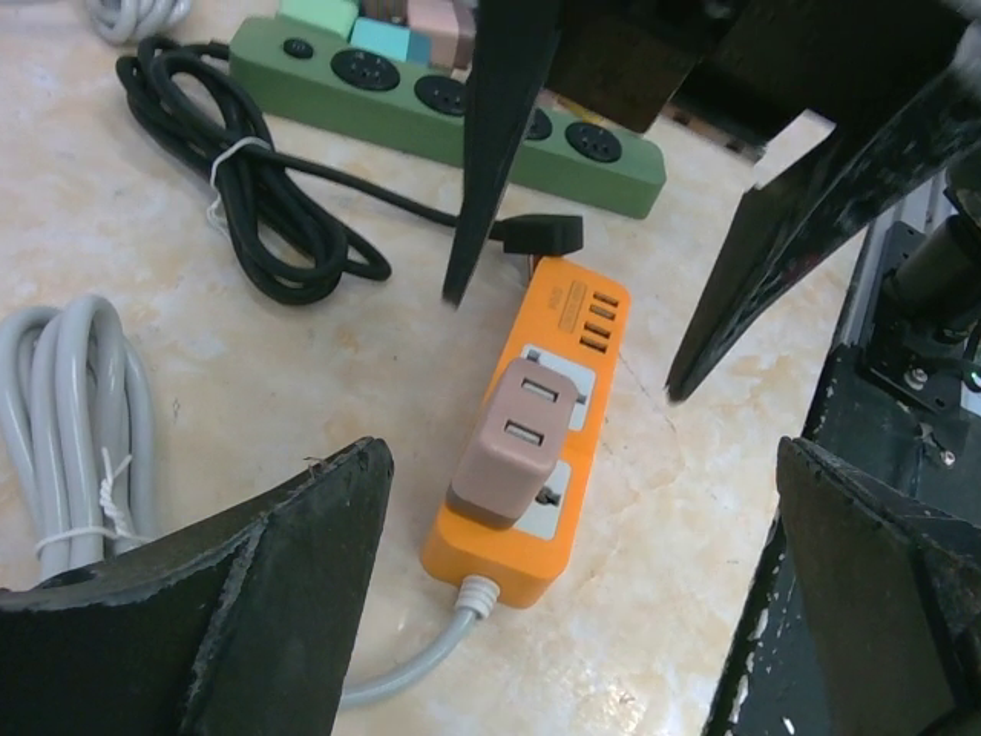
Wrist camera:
With a reach of 8in from the fingertips, would the gripper be able to touch the orange power strip without moving the arm?
[a] Yes
[b] No
Answer: [a] Yes
Would you say the plug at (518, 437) is to the right of my fingertips?
[a] No
[b] Yes
Answer: [a] No
does moving the plug to the orange power strip mean bringing it closer to the camera or farther from the camera?
[a] closer
[b] farther
Answer: [b] farther
